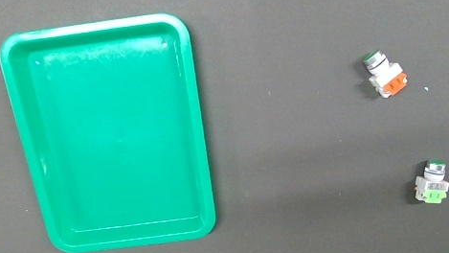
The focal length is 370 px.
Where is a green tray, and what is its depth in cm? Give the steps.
Location: (102, 93)
Edges: (91, 23), (123, 246)
Size in pixels = sqrt((123 - 91)^2 + (246 - 23)^2) = 225 px
True size: about 33.2 cm
Depth = focal length * true size / size in pixels = 370 * 33.2 / 225 = 54.6 cm
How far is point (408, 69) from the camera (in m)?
0.541
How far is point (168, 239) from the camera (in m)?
0.581
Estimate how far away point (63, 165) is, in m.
0.573
